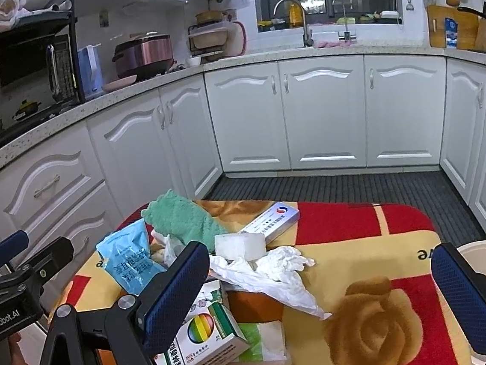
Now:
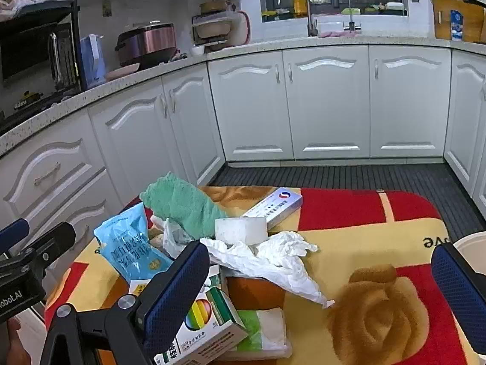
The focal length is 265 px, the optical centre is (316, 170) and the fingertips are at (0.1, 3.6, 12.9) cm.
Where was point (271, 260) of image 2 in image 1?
[269, 275]
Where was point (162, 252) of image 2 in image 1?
[163, 266]
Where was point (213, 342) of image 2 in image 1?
[216, 354]
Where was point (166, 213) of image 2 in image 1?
[167, 229]
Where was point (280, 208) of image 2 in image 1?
[277, 223]
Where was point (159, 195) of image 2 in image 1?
[160, 212]
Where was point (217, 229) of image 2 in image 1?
[217, 244]
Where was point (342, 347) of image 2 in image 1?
[339, 357]
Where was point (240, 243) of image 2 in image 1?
[239, 258]
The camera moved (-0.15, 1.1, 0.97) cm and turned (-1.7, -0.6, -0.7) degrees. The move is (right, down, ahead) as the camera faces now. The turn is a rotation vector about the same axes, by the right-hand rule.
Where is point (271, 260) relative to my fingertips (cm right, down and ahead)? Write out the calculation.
In image 1: (269, 275)
Lens distortion: small
Without the rotation = (269, 275) rotated by (1.7, 0.6, 0.7) degrees = (271, 265)
Parallax in y = 265 − 260 = 5 px, too small to triangulate
Depth ≈ 25.8 cm
Right of the camera ≈ -4.7 cm
Down from the camera ≈ 9.3 cm
From the fingertips = (right, down, depth) − fingertips = (-4.7, 9.3, 25.8) − (0.1, 3.6, 12.9) = (-4.8, 5.7, 12.9) cm
Between the fingers? no
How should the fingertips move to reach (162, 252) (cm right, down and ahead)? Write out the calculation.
In image 1: (163, 266)
Lens distortion: too large to triangulate
Depth ≈ 28.2 cm
Right of the camera ≈ -19.5 cm
Down from the camera ≈ 10.3 cm
From the fingertips = (right, down, depth) − fingertips = (-19.5, 10.3, 28.2) − (0.1, 3.6, 12.9) = (-19.6, 6.7, 15.3) cm
Between the fingers? no
